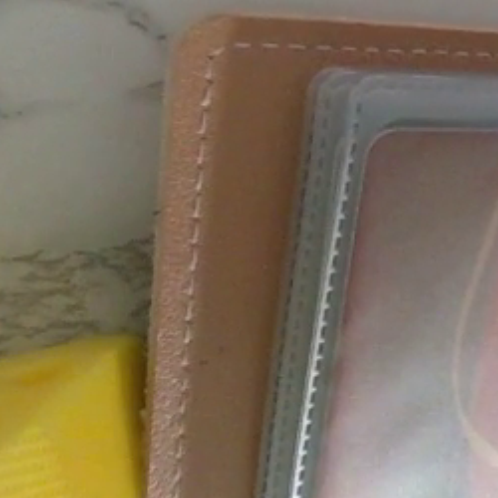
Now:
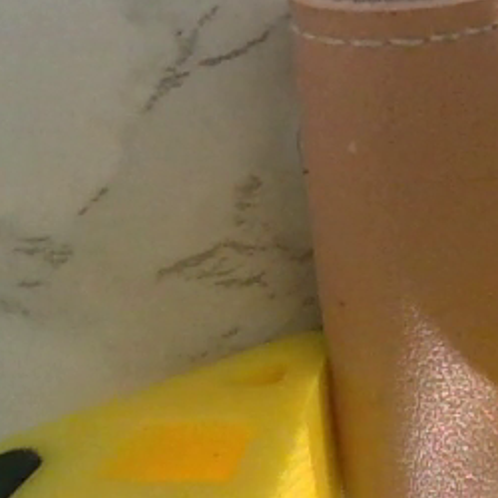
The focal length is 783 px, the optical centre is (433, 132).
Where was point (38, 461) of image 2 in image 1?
on the gripper
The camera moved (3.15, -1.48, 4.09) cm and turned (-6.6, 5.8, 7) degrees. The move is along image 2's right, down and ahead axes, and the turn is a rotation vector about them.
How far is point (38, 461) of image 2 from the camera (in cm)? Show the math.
Match in image 1: it moves with the camera, so can't triangulate
Depth ≈ 6.3 cm
